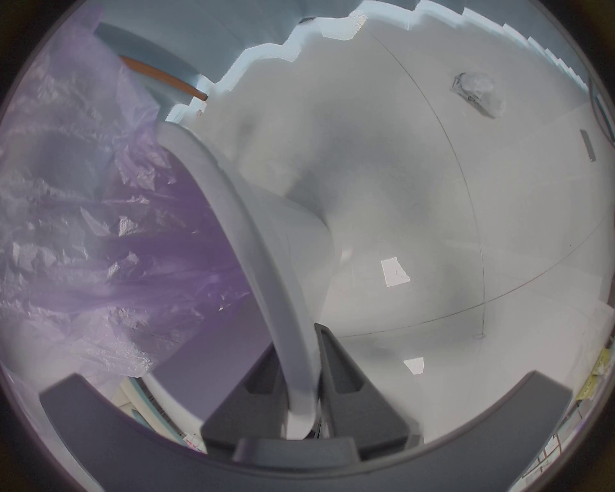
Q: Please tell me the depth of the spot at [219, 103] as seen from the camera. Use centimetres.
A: That's 36.0cm.
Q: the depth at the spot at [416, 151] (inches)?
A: 9.5in, roughly.
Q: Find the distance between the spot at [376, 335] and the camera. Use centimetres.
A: Its depth is about 30.1cm.
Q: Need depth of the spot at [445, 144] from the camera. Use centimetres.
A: The spot at [445, 144] sits about 21.8cm away.
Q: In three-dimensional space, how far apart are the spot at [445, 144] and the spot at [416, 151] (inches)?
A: I get 2.5in.
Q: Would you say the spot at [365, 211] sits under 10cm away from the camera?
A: no
